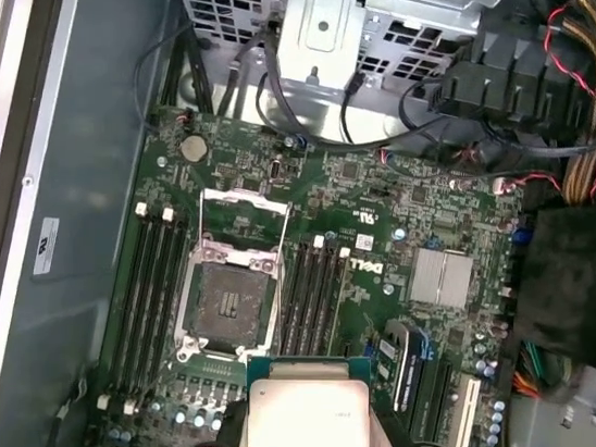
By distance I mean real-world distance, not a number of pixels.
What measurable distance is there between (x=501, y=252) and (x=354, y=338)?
0.452 feet

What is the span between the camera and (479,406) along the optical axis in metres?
0.339

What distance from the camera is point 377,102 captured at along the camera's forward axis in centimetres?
36.4

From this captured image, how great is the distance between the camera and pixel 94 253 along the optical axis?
0.285m

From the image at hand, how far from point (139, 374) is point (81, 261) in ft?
0.363

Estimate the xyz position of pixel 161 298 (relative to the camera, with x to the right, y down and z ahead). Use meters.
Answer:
(-0.106, 0.058, 0.329)

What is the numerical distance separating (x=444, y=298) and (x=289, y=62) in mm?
207

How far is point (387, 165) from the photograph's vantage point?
0.331 m

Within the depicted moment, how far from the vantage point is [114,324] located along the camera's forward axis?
1.073 feet

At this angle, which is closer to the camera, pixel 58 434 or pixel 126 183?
pixel 58 434

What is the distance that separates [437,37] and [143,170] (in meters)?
0.231

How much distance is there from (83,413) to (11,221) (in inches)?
7.90

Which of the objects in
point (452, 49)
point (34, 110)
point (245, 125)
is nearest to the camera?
point (34, 110)

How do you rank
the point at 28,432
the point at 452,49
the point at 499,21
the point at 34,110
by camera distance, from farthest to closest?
1. the point at 452,49
2. the point at 499,21
3. the point at 28,432
4. the point at 34,110

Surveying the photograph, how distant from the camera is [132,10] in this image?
0.898ft

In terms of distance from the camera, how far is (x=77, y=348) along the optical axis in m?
0.293

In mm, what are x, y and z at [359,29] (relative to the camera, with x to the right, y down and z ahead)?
(37, -118, 268)

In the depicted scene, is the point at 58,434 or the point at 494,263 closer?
the point at 58,434

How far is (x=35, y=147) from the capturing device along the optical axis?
0.185 metres

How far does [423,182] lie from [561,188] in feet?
0.312

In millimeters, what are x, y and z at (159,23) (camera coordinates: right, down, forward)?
(-105, -151, 326)

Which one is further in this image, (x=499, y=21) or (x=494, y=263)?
(x=494, y=263)

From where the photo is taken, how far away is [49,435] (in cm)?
26.7
